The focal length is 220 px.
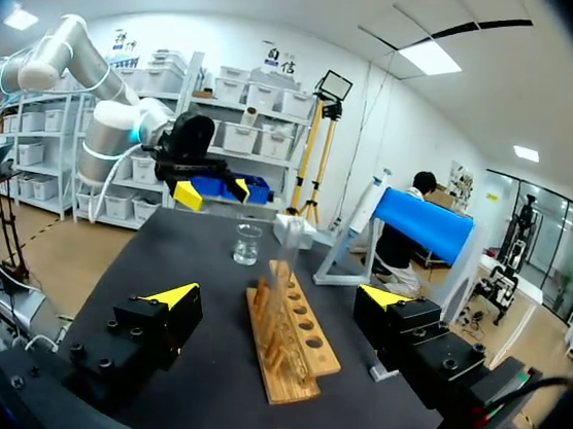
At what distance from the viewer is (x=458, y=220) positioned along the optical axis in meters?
0.248

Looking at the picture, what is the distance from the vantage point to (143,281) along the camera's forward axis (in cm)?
34.5

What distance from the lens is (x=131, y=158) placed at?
62.24 inches

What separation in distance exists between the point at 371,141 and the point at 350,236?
2.676 metres

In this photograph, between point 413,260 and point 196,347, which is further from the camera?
point 413,260

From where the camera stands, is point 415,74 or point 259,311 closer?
point 259,311

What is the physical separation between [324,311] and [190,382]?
297 millimetres

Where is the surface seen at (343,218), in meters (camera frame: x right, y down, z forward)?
(0.791, 0.057, 2.940)

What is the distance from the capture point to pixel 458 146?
3.214 m

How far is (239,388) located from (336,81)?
1.970 meters

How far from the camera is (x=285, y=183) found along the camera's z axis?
2.480m

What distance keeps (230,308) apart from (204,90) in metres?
2.039

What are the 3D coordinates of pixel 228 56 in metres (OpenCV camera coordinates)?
(-0.635, -1.772, 1.891)

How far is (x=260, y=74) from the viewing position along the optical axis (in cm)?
205.5

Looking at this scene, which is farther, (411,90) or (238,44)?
(411,90)

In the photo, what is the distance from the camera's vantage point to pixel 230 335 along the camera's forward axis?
298 millimetres

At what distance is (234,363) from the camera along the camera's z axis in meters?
0.248
